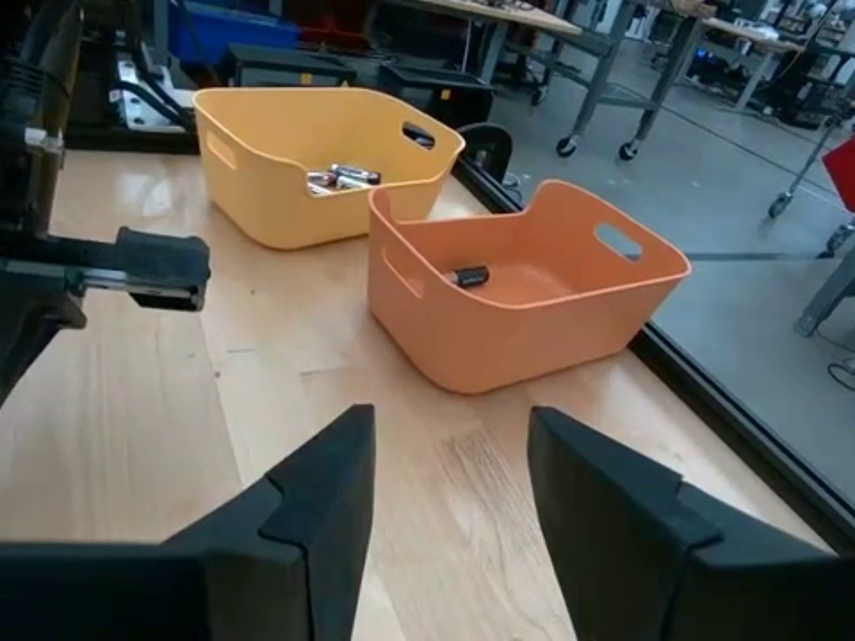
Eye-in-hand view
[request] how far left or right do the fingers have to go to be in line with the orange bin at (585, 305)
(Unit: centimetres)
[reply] 9.3 cm to the right
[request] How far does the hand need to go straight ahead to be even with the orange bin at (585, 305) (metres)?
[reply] roughly 0.217 m
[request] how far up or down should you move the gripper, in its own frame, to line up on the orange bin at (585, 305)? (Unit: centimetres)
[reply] 5.0 cm down
